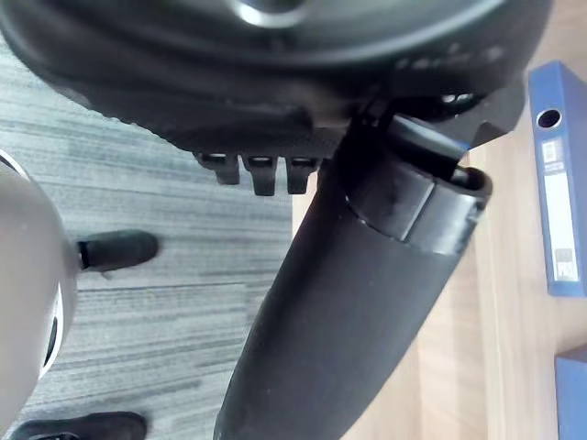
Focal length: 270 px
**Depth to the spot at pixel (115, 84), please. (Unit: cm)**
Estimated at 4.6 cm.

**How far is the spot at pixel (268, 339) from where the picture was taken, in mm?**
Its depth is about 62 mm.

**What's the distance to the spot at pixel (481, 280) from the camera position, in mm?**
That's 301 mm.

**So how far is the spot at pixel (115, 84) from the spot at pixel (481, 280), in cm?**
The distance is about 34.9 cm.

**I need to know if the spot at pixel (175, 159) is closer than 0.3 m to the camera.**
No

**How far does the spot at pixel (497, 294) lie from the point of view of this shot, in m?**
Maybe 0.292 m.

